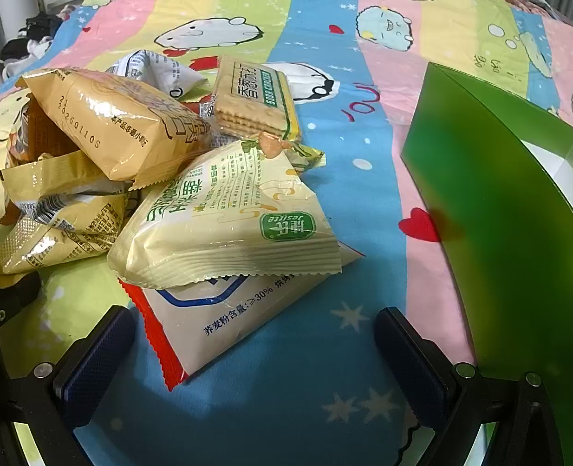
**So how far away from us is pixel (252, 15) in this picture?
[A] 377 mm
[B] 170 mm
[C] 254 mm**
[A] 377 mm

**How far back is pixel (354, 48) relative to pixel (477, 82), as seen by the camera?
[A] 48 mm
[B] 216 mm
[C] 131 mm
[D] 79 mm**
[B] 216 mm

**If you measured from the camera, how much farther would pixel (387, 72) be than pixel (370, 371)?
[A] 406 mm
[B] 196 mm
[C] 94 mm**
[B] 196 mm

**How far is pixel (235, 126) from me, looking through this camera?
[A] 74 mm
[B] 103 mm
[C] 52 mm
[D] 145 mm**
[D] 145 mm

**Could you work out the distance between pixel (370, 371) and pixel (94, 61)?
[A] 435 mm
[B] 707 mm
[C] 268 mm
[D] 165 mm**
[A] 435 mm

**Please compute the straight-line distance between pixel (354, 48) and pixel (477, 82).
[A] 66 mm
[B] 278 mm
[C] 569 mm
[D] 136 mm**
[B] 278 mm

